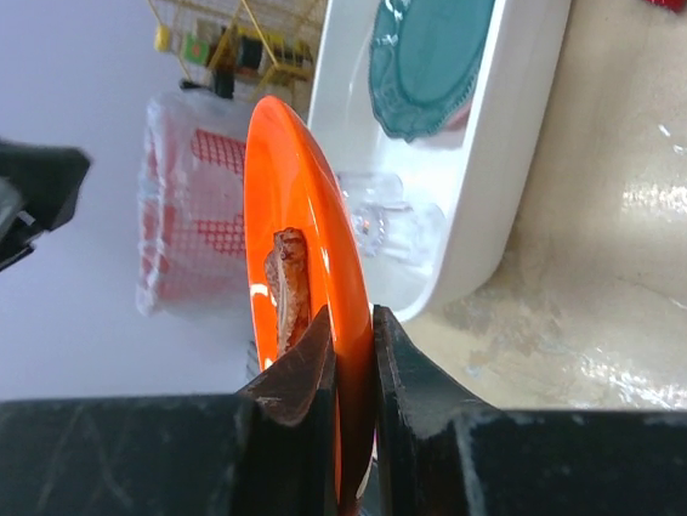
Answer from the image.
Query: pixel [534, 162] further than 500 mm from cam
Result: no
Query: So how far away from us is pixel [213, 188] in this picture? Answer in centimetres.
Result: 50.2
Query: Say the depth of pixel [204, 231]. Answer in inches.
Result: 20.4
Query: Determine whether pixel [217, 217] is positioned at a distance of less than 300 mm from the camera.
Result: no
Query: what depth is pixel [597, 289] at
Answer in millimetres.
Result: 294
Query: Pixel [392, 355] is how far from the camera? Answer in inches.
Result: 3.9
